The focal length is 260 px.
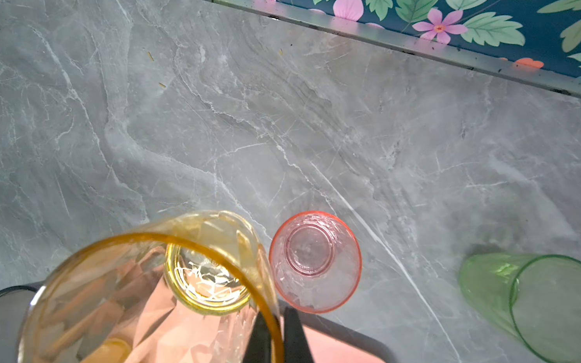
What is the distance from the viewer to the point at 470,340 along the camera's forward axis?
31.8 cm

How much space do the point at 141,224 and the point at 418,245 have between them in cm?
34.9

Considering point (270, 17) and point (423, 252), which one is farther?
point (270, 17)

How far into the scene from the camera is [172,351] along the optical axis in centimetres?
12.9

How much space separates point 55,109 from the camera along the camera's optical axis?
354 millimetres

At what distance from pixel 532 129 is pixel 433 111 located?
0.397 ft

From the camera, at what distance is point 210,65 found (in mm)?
361

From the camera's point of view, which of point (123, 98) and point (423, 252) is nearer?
point (423, 252)

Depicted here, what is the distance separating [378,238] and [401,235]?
28mm

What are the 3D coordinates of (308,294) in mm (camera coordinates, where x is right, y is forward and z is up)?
(21, 324, -128)

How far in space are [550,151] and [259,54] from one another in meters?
0.389

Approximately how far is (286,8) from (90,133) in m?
0.332

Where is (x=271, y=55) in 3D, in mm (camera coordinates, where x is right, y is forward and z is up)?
(-26, 363, 167)

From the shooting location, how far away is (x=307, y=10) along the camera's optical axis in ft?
1.274

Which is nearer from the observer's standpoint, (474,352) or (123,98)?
(474,352)

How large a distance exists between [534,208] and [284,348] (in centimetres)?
39.3

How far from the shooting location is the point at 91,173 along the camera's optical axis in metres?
0.343

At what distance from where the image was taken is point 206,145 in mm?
347

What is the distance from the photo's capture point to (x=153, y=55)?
0.364 meters

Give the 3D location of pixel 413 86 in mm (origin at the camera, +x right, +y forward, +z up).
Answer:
(161, 356, 118)

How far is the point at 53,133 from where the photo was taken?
0.350m
